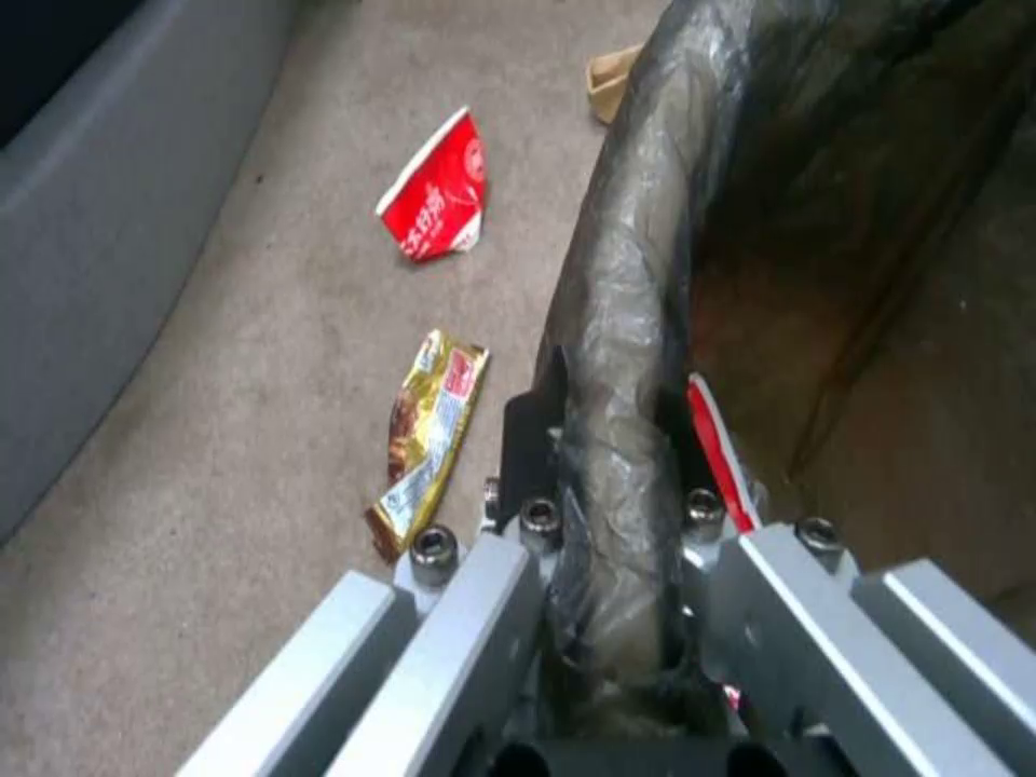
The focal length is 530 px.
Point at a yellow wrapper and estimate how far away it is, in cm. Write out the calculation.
Location: (433, 406)
Opposite edges: (389, 437), (453, 459)
Span in the image = √((453 − 389)² + (459 − 437)²) = 68 px
True span ≈ 6.3 cm
Distance = focal length × true span / span in the image = 530 × 6.3 / 68 = 49.1 cm
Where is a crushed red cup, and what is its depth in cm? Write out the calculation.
Location: (430, 208)
Opposite edges: (399, 249), (483, 157)
Span in the image = √((483 − 399)² + (249 − 157)²) = 125 px
True span ≈ 14.6 cm
Distance = focal length × true span / span in the image = 530 × 14.6 / 125 = 61.9 cm
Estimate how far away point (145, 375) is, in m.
0.564
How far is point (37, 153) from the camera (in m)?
0.440
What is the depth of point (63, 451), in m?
0.501
